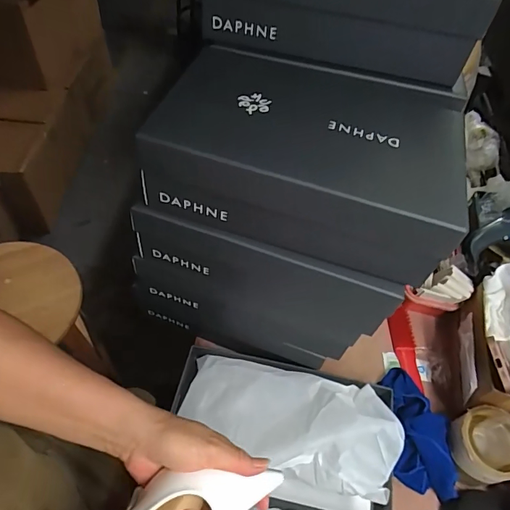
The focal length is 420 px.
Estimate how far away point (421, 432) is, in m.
0.577
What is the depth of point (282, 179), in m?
0.405
